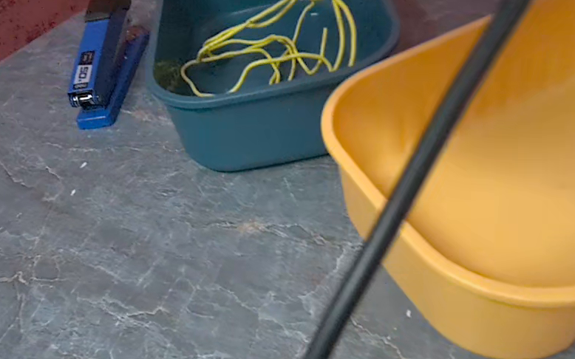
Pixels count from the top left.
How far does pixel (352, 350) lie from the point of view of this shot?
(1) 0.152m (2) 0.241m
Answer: 2
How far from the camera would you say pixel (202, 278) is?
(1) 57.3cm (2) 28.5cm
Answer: 2
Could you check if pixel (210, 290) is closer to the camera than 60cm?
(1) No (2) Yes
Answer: 2
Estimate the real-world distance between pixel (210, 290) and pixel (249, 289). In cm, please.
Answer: 2.3cm
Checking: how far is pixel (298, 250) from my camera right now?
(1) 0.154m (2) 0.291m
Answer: 2
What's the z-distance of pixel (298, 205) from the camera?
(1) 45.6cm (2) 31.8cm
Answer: 2
